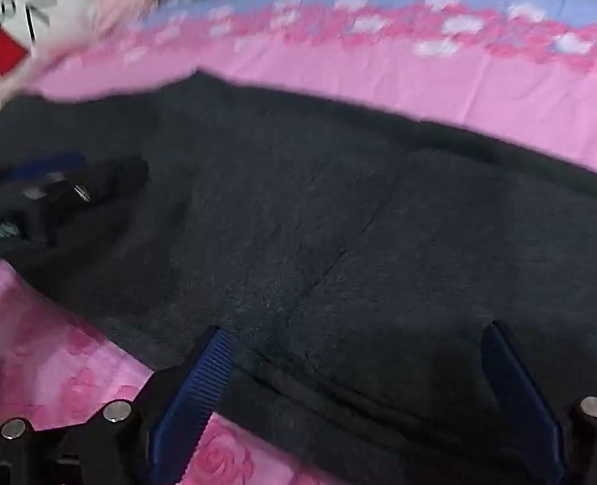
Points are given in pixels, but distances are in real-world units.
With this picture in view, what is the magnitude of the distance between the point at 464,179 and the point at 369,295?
0.07m

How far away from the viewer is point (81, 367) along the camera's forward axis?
6.83 inches

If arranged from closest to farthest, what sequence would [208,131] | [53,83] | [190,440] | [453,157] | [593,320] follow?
[190,440] < [593,320] < [453,157] < [208,131] < [53,83]

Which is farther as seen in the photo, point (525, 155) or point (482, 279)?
point (525, 155)

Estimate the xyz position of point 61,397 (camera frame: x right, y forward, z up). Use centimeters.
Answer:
(-12.0, 16.4, -7.8)

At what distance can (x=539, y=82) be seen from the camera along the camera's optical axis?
0.23 metres

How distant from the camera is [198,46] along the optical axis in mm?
404

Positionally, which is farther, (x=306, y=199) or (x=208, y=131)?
(x=208, y=131)

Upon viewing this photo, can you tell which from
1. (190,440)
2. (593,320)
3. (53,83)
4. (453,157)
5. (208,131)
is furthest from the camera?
(53,83)

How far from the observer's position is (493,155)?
0.575ft

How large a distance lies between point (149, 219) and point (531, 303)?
0.19 m

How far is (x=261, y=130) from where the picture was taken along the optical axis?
0.24 m

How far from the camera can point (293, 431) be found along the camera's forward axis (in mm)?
127

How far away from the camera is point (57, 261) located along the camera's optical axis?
214 millimetres

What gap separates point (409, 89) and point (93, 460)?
0.27 metres

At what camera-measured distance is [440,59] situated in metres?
0.27

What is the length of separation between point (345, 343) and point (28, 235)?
0.390ft

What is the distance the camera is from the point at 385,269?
0.513 ft

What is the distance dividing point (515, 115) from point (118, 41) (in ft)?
1.92

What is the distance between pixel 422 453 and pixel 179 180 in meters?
0.19

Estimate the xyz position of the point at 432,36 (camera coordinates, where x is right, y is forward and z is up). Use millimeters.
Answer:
(111, 300, 178)

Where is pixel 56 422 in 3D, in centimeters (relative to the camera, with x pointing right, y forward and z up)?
(-12.1, 15.5, -8.8)

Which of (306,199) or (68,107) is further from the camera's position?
(68,107)
